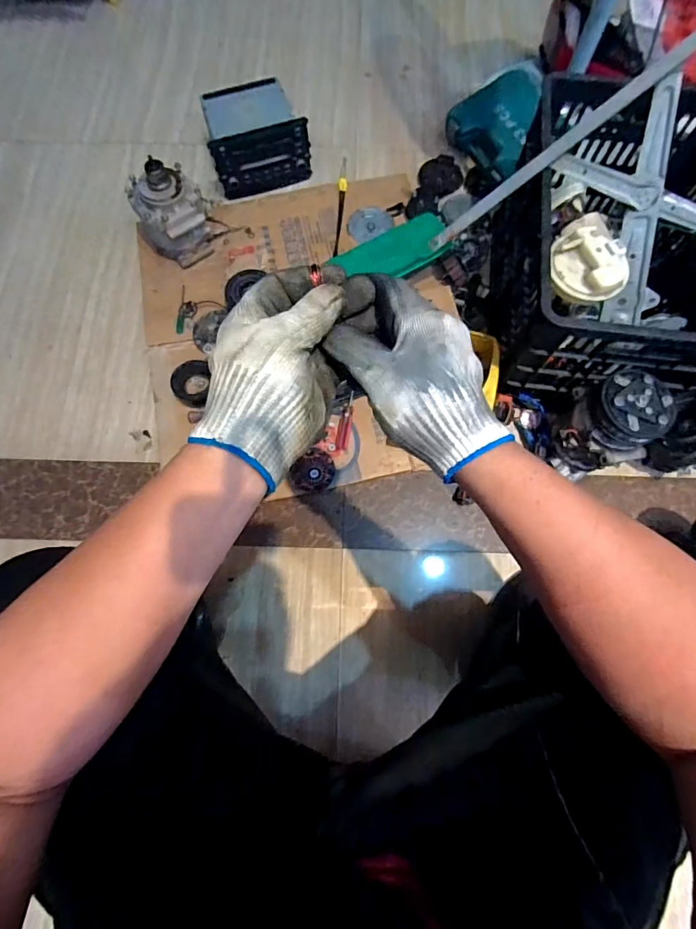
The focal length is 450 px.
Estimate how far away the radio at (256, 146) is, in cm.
101.3
